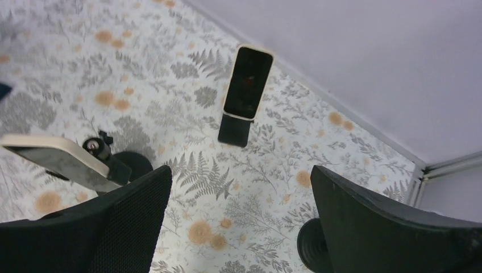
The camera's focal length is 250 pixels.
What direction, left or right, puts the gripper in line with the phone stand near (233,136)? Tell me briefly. Pretty sure it's left.
